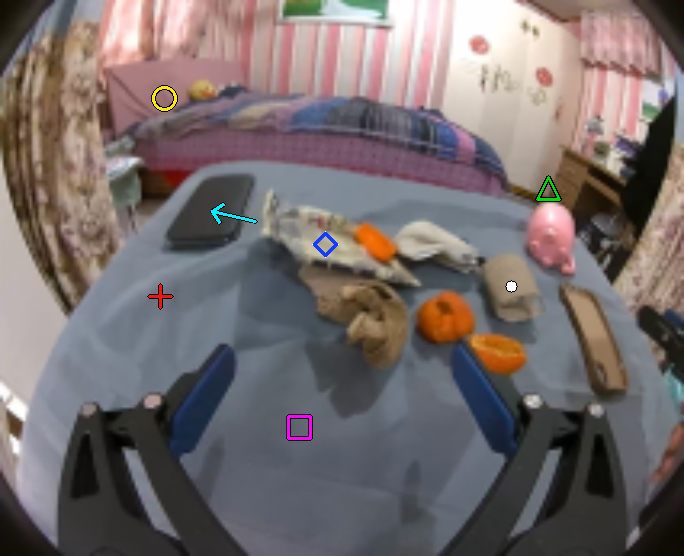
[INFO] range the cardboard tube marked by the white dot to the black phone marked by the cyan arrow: 12 inches
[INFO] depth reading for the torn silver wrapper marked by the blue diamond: 8 inches
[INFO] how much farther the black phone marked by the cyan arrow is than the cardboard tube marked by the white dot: 3 inches
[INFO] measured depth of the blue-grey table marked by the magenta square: 5 inches
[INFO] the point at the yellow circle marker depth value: 53 inches
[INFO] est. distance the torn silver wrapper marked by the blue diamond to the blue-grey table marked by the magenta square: 5 inches
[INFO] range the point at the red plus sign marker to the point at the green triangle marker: 129 inches
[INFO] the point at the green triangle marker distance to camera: 85 inches
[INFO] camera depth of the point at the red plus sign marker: 7 inches
